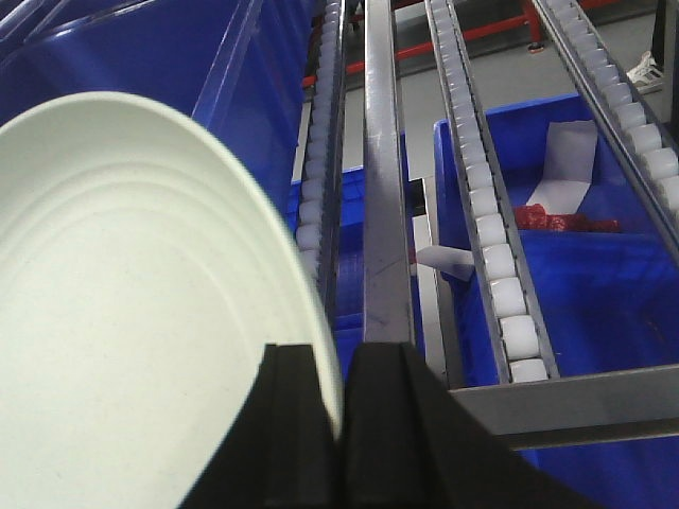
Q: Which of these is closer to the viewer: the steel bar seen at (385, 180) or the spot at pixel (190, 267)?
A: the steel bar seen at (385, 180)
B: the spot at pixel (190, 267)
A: B: the spot at pixel (190, 267)
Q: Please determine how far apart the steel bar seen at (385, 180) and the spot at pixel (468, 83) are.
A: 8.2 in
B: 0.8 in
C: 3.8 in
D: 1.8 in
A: A: 8.2 in
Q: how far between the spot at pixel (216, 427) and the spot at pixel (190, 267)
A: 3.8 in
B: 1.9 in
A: B: 1.9 in
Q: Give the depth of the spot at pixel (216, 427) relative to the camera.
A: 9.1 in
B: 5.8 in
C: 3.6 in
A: B: 5.8 in
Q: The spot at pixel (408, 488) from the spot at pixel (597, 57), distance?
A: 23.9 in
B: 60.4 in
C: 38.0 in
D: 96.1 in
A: A: 23.9 in
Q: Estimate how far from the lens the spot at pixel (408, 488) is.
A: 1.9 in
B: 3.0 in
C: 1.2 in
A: B: 3.0 in
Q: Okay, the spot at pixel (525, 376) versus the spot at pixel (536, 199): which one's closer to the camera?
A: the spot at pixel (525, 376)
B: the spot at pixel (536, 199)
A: A: the spot at pixel (525, 376)
